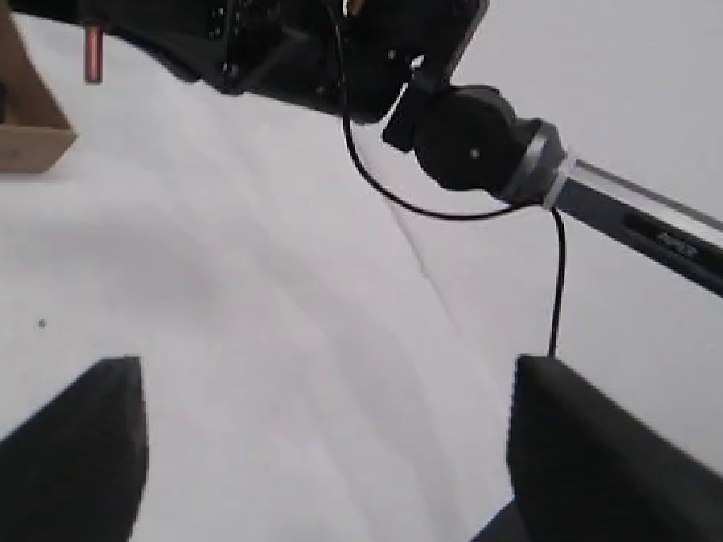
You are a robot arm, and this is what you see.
the surface at (647,312) depth value:
879 mm
3D distance between the surface at (614,76) and the surface at (647,312):
273 mm
the surface at (614,76) range from camera:
872 mm
more distant: the surface at (79,513) or the surface at (367,84):
the surface at (367,84)
